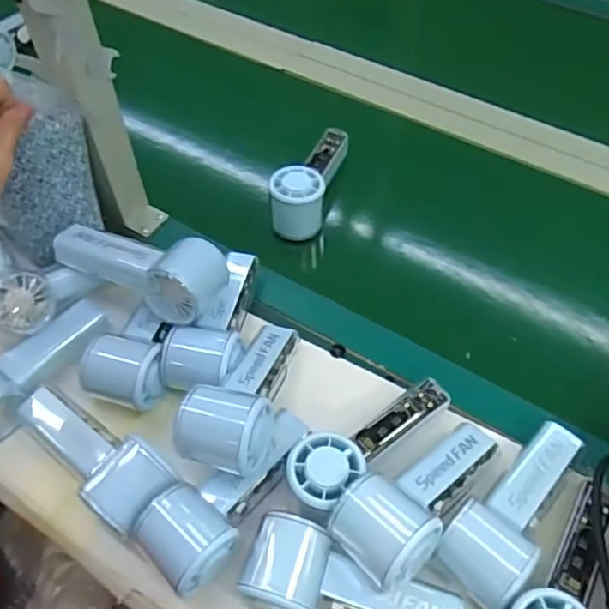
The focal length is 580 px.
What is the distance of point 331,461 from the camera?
1.388ft

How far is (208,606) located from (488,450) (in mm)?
241

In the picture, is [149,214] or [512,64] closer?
[149,214]

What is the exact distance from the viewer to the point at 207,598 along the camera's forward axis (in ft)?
1.40

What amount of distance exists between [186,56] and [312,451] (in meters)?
0.55

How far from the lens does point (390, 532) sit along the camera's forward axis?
36.9cm

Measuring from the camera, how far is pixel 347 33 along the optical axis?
4.250 ft

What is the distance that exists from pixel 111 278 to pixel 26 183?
4.26 inches

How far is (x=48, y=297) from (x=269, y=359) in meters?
0.21

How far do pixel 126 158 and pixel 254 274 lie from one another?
0.17 meters

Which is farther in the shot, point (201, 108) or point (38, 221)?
point (201, 108)

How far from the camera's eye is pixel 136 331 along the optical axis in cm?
51.4

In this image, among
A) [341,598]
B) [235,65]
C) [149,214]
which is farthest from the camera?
[235,65]

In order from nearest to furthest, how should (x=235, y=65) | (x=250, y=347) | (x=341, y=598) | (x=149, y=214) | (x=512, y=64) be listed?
(x=341, y=598)
(x=250, y=347)
(x=149, y=214)
(x=235, y=65)
(x=512, y=64)

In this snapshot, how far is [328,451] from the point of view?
428 millimetres

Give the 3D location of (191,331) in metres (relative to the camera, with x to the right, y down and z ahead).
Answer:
(-0.097, 0.023, 0.500)

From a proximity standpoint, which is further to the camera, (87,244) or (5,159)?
(87,244)

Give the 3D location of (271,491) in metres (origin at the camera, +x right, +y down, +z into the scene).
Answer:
(-0.026, 0.146, 0.453)

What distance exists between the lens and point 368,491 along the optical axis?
394 mm

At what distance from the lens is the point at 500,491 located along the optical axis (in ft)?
1.42

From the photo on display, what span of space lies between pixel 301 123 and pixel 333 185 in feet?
0.64

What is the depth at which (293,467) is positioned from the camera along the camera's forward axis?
421 millimetres

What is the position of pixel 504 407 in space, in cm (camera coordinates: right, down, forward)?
(17.9, 9.2, 51.8)
